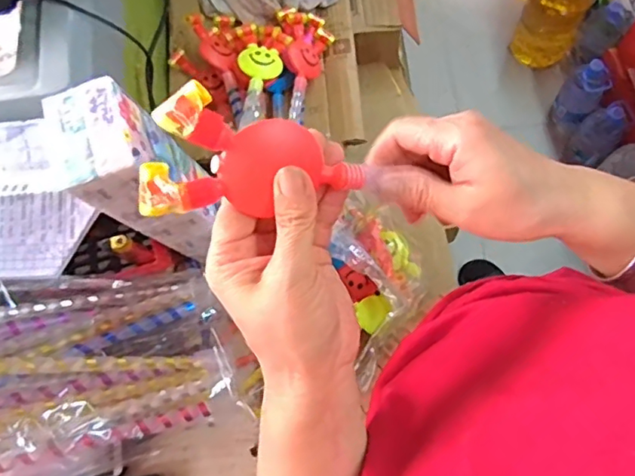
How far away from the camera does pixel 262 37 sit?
2.450ft

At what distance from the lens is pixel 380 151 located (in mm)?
323

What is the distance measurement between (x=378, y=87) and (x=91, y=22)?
16.27 inches

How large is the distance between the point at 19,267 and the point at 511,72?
1326 mm

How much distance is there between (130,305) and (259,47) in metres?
0.356

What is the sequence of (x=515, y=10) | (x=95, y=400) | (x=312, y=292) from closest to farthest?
(x=312, y=292), (x=95, y=400), (x=515, y=10)

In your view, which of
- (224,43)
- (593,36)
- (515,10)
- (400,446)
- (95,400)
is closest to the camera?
(400,446)

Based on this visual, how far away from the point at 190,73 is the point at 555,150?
1023mm

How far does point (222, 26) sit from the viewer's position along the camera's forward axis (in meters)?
0.781

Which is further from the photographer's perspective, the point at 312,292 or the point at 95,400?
the point at 95,400

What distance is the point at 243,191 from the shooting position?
0.983 ft

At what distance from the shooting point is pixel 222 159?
0.946 ft

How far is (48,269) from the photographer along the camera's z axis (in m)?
0.534

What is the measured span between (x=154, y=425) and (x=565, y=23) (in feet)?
4.297

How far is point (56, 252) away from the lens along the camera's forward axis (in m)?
0.538

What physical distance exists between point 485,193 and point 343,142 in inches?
18.33

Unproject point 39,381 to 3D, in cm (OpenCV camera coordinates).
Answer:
(-23.9, 12.2, 54.6)

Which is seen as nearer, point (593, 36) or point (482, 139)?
point (482, 139)

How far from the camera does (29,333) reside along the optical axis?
21.77 inches

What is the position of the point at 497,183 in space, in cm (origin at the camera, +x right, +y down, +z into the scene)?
(9.9, -3.0, 28.8)

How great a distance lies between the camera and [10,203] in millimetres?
542

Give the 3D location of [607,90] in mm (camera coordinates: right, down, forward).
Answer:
(710, -363, 1230)

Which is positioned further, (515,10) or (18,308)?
(515,10)
